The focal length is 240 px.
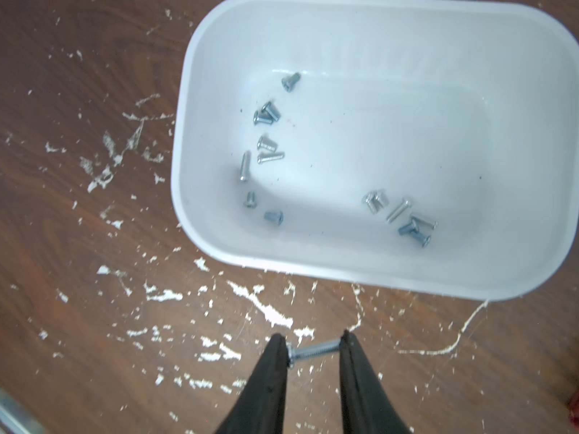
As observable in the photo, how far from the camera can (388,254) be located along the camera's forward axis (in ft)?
0.659

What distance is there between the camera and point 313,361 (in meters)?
0.217

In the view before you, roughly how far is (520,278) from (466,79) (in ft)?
0.478

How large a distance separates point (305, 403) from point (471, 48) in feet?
0.958

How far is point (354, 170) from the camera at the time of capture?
204mm

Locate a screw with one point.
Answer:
(318, 349)

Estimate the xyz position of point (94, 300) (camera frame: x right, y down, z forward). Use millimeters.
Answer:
(-184, 73, 251)

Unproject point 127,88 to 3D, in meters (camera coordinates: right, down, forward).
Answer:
(-0.152, -0.114, 0.241)

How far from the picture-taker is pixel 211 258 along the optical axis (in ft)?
0.757

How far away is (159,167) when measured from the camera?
9.36 inches

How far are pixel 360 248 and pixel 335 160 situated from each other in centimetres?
7.4

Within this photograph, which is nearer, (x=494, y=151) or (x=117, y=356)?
(x=494, y=151)

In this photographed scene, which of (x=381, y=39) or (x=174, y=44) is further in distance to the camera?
(x=174, y=44)

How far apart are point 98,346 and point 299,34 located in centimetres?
31.2

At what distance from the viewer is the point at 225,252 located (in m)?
0.160

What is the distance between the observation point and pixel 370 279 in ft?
0.471

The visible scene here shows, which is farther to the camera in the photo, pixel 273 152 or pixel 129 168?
pixel 129 168

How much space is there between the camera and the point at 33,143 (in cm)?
25.8
